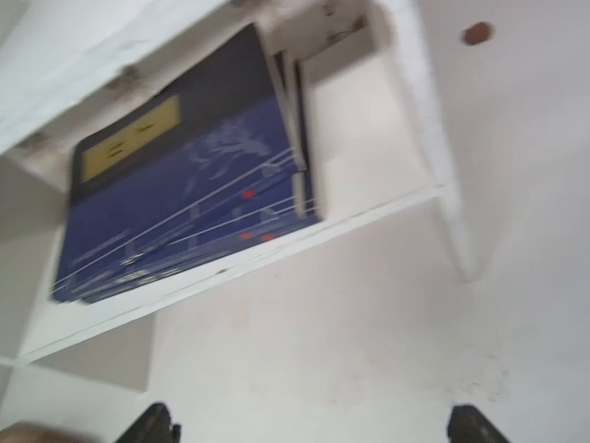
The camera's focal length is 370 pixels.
I need the actual distance from the surface at 582,254 to the surface at 107,413, not the on-screen one. [millimetres]
431mm
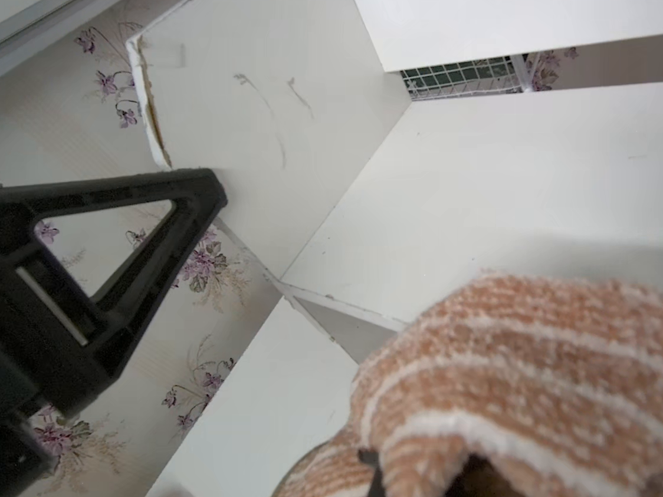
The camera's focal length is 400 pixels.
I need the actual distance from the surface at 649,22 to the surface at 583,198, not the on-screen one. [millimetres]
74mm
